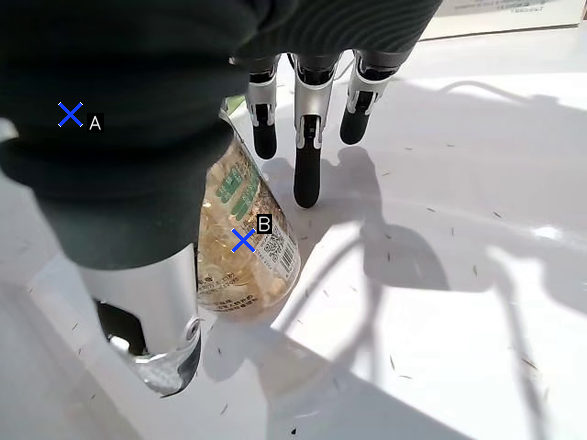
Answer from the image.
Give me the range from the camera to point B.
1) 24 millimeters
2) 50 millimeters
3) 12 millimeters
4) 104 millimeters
4
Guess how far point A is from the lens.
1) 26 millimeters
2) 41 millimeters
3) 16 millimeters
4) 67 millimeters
2
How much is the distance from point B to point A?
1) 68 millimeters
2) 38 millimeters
1
